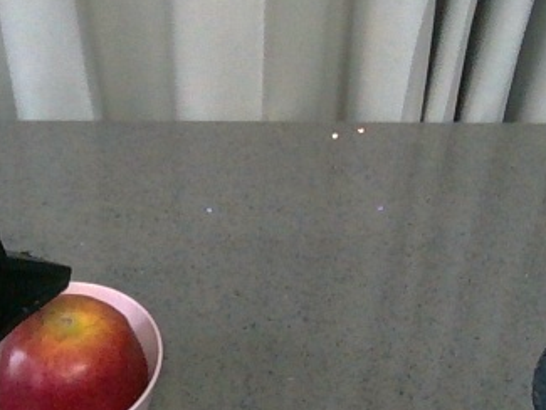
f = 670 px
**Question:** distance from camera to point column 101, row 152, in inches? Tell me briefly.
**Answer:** Looks like 26.2 inches.

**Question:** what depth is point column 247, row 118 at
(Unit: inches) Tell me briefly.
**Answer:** 28.5 inches.

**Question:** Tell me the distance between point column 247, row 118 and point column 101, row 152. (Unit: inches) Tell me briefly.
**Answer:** That's roughly 6.4 inches.

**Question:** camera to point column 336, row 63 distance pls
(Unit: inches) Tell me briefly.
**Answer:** 27.9 inches, roughly.

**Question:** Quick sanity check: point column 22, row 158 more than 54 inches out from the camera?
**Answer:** nope

